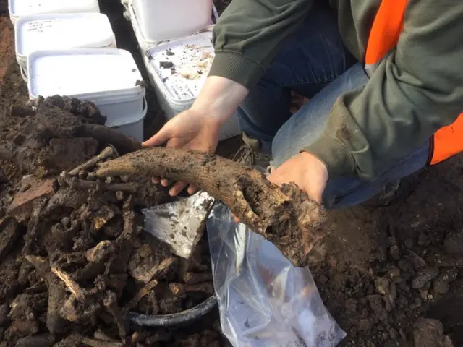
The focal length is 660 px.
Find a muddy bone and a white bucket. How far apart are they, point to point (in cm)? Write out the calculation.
Muddy bone: at (237, 194), depth ≈ 100.9 cm
White bucket: at (91, 80), depth ≈ 145.0 cm
Offset across the image ≈ 39.8 cm
Depth offset = 145.0 − 100.9 = 44.1 cm
Distance = √(offset across the image² + depth offset²) = √(39.8² + 44.1²) = 59.4 cm
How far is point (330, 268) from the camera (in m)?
1.339
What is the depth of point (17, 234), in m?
1.234
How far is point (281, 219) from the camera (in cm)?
97.4
